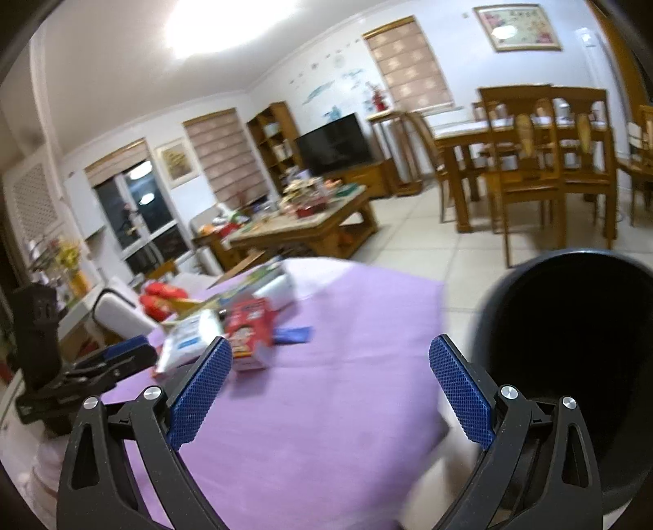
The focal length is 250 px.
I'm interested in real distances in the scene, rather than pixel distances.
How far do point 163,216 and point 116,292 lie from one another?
2778 mm

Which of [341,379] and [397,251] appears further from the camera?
[397,251]

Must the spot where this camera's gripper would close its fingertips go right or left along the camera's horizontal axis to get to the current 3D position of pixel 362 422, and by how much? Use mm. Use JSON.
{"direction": "right", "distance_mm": 25}

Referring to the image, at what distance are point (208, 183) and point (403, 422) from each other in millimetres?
4092

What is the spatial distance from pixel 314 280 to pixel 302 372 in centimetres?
18.0

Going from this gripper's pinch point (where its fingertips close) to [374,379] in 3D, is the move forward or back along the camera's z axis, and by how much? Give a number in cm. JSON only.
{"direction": "forward", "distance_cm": 7.0}

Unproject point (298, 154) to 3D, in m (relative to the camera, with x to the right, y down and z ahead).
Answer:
(-0.455, -1.862, 3.641)

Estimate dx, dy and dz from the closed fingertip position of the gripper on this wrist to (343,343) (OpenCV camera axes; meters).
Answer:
(0.015, 0.035, 0.123)

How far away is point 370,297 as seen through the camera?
302 mm

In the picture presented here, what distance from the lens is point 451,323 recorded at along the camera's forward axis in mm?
1074

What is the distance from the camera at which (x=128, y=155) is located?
246.5 centimetres

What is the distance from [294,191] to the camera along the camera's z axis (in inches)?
92.72

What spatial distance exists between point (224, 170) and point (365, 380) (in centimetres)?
420.6

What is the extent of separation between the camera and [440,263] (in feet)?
4.943

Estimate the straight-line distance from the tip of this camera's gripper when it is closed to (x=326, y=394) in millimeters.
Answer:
102

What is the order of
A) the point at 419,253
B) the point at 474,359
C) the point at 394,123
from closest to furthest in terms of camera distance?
the point at 474,359, the point at 419,253, the point at 394,123

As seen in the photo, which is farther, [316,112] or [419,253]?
[316,112]

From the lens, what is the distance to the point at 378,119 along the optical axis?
100.84 inches

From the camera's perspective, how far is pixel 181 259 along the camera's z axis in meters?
3.200

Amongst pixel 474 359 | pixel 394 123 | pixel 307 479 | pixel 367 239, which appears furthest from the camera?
pixel 394 123

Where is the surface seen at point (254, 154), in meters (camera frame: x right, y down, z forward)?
(-1.282, -2.100, 3.992)

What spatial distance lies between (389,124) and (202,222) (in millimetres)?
2918

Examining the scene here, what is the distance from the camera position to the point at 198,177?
3.317m

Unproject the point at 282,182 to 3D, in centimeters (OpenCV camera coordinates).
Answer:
(-79.8, -160.7, 421.3)

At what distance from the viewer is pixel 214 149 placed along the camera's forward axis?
345.2cm

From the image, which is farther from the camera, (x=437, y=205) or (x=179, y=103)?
(x=179, y=103)

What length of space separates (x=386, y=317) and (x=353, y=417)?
0.386 ft
